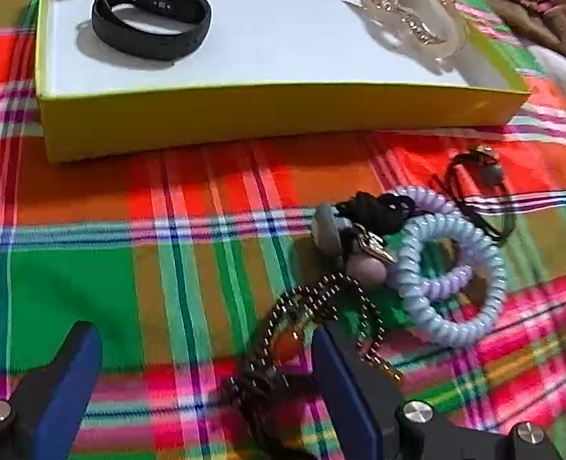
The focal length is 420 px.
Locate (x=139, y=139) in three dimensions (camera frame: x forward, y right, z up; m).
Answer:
(0.147, -0.053, 0.034)

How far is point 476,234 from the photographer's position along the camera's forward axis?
0.16 metres

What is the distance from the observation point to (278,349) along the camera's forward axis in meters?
0.13

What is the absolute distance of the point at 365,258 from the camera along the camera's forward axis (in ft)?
0.48

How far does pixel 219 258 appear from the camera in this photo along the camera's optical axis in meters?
0.14

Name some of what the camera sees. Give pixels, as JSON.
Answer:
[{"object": "black cord", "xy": [472, 190]}, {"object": "bead bracelet", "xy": [278, 364]}]

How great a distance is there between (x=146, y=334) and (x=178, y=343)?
11 millimetres

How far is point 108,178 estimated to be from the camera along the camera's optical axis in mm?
146

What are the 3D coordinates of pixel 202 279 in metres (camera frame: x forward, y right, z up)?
(0.137, -0.027, -0.017)

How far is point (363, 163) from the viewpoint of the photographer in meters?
0.19

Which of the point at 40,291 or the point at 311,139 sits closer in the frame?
the point at 40,291

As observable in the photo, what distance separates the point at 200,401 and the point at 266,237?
64mm

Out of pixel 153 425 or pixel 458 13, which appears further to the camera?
pixel 458 13

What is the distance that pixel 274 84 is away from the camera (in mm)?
151

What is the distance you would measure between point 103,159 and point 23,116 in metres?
0.04

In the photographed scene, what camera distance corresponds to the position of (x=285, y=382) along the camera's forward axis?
0.391 feet

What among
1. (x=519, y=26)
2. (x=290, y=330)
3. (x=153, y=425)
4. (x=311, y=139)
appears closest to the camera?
(x=153, y=425)

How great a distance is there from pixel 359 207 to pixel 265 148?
51 mm
